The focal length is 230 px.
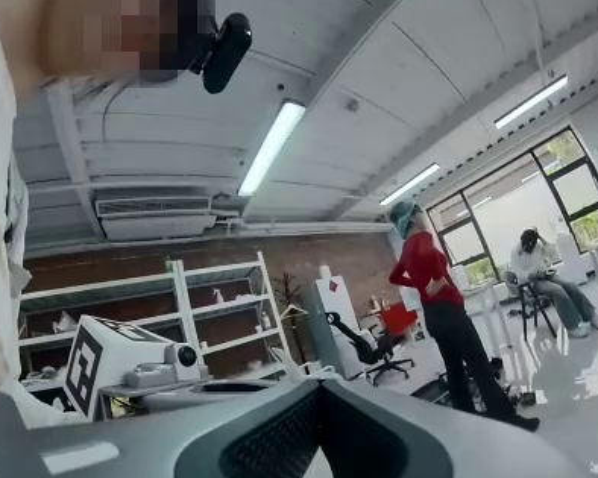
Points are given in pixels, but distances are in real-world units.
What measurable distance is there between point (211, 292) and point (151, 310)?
79.8 centimetres

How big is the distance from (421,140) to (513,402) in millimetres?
3205

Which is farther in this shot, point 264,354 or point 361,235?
point 361,235

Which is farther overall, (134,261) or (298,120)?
(134,261)

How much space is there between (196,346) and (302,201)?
2.686 m

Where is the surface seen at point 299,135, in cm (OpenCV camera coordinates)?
(-0.7, -113.4, 246.3)

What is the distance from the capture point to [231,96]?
5.915 ft

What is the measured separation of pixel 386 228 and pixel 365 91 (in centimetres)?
370.9

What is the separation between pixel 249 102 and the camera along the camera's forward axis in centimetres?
191.4

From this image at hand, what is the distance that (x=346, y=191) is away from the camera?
3.959 m

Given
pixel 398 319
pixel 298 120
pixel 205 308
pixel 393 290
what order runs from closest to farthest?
pixel 298 120
pixel 205 308
pixel 398 319
pixel 393 290

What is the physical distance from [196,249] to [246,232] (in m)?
0.754

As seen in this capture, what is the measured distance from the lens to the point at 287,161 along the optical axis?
282.8cm

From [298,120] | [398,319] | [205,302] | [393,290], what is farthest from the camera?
[393,290]

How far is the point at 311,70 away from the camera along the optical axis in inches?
69.14

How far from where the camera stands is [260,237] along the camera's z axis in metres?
3.795

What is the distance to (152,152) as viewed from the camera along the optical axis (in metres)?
2.043

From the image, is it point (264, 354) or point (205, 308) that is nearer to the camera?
point (205, 308)

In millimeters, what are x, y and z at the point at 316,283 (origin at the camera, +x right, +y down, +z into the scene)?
(245, 630, 3248)

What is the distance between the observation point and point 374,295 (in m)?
4.480

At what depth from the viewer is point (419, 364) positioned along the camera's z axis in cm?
234.7

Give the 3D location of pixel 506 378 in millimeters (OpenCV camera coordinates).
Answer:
(1629, 1074, 1177)

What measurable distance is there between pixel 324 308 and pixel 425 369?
156.0 centimetres
